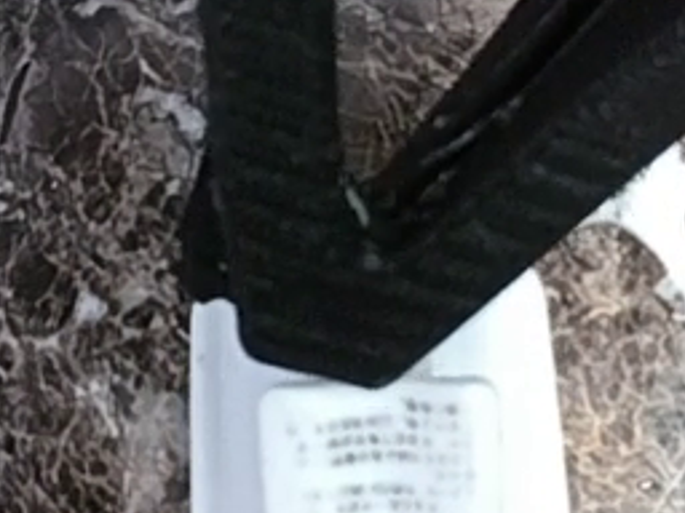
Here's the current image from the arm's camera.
> Pick the farther one: the spot at pixel 480,383 or the spot at pixel 627,12.
A) the spot at pixel 627,12
B) the spot at pixel 480,383
B)
> Which of the spot at pixel 327,12 or the spot at pixel 105,44 is the shorter distance from the camera?
A) the spot at pixel 327,12
B) the spot at pixel 105,44
A)
> Q: distance between the spot at pixel 81,84 and the spot at pixel 327,12?
A) 43 centimetres
B) 5 centimetres
C) 11 centimetres
D) 22 centimetres
C)
> need distance the spot at pixel 672,367 to the spot at pixel 482,487
A) 6 centimetres
B) 9 centimetres
A)
